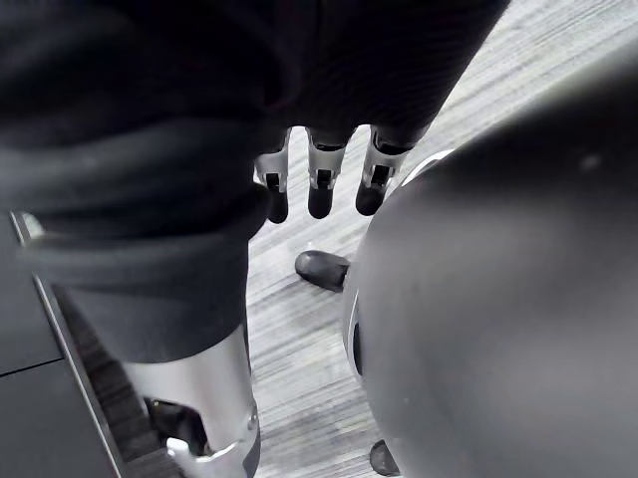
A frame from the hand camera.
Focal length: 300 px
In camera coordinates, the spot at pixel <493, 388> has a depth of 0.07 meters.
In this photo, of the spot at pixel <30, 391> and the spot at pixel <559, 149>, the more distant one is the spot at pixel <30, 391>.
Between the spot at pixel <30, 391> and the spot at pixel <493, 388>, the distance is 0.57 meters.
Measured from the camera, the closer of the spot at pixel <453, 394> and the spot at pixel <202, 78> is the spot at pixel <202, 78>.
Looking through the camera, the spot at pixel <481, 420> is about 0.08 meters away.
Along the camera's viewing axis, the spot at pixel <585, 254> is 0.06 meters out.
The direct distance between the spot at pixel <585, 254> and the spot at pixel <202, 78> works out to 0.08 meters.
The distance separating the spot at pixel <481, 420> and the spot at pixel <559, 149> is roughly 0.07 meters.
